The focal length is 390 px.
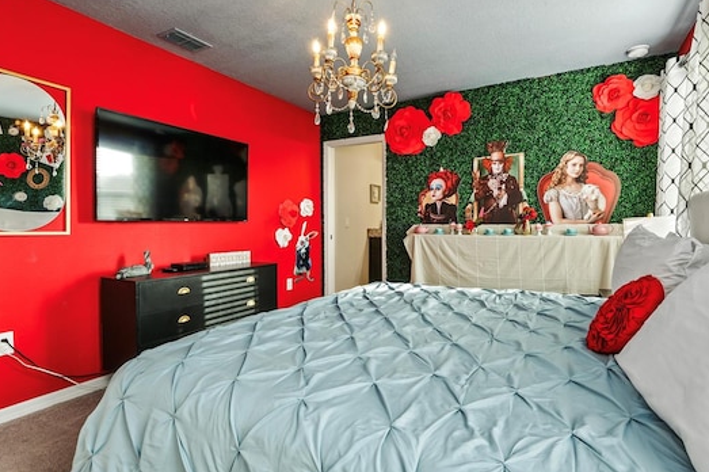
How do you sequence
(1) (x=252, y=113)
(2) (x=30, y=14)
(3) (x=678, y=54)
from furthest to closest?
(1) (x=252, y=113)
(3) (x=678, y=54)
(2) (x=30, y=14)

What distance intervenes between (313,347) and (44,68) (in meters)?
2.55

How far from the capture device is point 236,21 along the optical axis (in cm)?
270

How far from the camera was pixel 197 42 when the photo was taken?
300 centimetres

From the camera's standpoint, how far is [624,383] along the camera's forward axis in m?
0.98

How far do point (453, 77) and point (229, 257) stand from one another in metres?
2.63

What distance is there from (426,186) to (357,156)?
160 centimetres

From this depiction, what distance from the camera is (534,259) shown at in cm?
346

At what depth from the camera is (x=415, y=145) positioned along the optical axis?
4.35 m

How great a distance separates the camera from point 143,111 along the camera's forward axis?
306 cm

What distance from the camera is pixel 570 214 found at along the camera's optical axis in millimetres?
3581

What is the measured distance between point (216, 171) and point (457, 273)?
2420 millimetres

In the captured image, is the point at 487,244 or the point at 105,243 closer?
the point at 105,243

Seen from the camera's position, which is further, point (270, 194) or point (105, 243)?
point (270, 194)

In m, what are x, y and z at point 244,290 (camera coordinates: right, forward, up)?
(-0.90, 3.30, -0.45)

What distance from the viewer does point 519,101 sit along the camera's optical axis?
3760mm

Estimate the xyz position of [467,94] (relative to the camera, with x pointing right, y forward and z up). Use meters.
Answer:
(1.17, 4.02, 1.48)

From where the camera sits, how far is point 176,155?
10.4ft

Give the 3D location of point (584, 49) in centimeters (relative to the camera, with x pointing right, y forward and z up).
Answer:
(185, 305, 149)

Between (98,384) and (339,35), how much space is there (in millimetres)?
2940

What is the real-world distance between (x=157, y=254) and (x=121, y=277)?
45 centimetres

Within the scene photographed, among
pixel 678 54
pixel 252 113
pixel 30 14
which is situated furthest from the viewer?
pixel 252 113

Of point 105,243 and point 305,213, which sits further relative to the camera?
point 305,213
